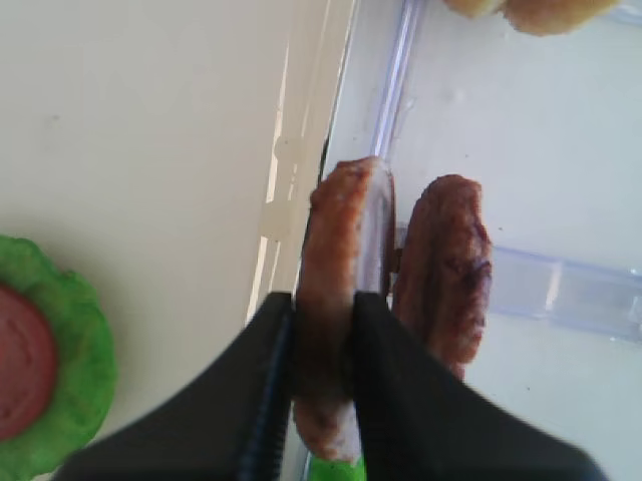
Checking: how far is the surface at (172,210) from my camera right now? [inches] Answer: 9.5 inches
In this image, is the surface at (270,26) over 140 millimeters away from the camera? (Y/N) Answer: Y
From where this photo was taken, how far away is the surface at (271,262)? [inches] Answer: 9.7 inches
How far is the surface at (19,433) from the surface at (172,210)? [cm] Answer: 12.6 centimeters
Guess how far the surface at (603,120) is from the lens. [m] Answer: 0.234 meters
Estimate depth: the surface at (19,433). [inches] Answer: 9.1 inches
